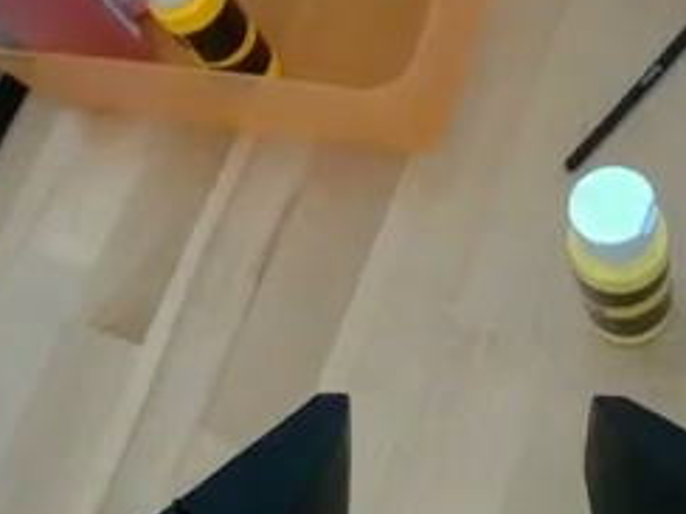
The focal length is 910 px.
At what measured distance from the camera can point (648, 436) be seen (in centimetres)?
9.0

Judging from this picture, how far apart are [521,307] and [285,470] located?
311 millimetres

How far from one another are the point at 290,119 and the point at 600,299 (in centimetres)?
18.1

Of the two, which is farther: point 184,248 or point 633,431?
point 184,248

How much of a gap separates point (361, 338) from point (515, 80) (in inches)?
5.55

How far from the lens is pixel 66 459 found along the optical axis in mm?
431

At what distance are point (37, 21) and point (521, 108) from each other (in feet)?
0.756

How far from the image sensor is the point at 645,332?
0.347 meters

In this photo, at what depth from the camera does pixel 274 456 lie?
8.5 centimetres

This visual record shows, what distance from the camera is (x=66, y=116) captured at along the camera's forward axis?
512 millimetres

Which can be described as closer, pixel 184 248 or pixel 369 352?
pixel 369 352

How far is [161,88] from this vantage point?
437mm

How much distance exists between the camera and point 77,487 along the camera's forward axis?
42.3 centimetres

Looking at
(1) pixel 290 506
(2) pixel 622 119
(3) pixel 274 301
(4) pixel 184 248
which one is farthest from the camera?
(4) pixel 184 248

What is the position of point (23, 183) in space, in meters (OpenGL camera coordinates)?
(-0.174, 0.040, -0.505)

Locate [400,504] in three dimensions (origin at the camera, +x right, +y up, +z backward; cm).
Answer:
(2.4, -10.1, -36.9)

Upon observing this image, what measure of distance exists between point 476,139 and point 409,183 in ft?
0.122

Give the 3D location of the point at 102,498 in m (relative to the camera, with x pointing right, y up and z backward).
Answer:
(-0.109, -0.110, -0.416)

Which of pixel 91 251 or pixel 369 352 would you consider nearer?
pixel 369 352

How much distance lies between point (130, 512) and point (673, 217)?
26.9cm

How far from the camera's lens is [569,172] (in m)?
0.397

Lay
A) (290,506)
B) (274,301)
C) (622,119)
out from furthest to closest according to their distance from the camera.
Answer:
(274,301)
(622,119)
(290,506)

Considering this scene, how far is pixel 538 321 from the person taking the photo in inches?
14.86
